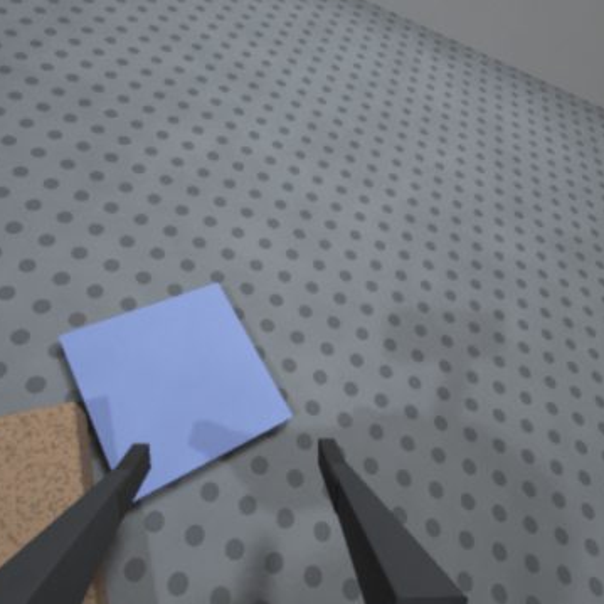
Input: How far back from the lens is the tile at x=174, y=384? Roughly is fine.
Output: 18 centimeters
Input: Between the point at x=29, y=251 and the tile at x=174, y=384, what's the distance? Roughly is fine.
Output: 12 centimeters
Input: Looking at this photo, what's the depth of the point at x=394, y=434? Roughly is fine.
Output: 22 centimeters
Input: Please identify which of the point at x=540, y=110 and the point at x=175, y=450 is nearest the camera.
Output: The point at x=175, y=450
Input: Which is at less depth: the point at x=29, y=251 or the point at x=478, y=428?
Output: The point at x=29, y=251
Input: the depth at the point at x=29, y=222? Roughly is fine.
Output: 22 centimeters
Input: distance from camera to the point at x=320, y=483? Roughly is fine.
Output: 19 centimeters
